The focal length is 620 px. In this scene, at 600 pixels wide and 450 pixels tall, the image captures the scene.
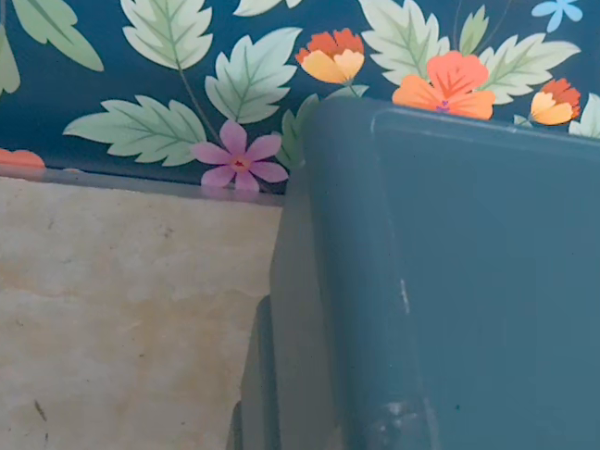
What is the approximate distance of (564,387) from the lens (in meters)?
0.120

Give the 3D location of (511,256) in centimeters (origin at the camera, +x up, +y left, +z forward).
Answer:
(-0.7, -4.9, 13.9)

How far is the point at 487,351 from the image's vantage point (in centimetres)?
12.2

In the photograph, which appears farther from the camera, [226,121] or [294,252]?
[226,121]

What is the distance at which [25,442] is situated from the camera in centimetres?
30.5

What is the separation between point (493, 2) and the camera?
369mm

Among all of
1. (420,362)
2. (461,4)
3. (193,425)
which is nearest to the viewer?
(420,362)

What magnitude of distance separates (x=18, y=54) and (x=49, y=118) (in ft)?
0.123

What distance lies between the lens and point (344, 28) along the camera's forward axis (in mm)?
381

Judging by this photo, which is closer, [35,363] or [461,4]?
[35,363]

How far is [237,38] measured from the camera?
1.269ft

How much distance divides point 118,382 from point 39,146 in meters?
0.162

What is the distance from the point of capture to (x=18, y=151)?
1.399ft

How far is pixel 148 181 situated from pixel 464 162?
0.949 ft

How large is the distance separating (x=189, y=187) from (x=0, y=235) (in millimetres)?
101

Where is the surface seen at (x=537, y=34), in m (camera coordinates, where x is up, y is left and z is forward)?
(0.111, -0.149, 0.384)

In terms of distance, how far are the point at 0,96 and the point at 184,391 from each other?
0.192m

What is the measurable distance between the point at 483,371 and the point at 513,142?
6.9 cm

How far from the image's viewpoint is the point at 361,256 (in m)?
0.124

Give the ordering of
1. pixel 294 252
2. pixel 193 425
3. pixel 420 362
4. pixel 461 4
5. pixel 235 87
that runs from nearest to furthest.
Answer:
pixel 420 362, pixel 294 252, pixel 193 425, pixel 461 4, pixel 235 87

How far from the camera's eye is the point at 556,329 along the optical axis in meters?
0.129

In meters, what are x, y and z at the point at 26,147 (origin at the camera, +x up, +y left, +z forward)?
(0.039, 0.155, 0.429)

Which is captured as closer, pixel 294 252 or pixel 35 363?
pixel 294 252
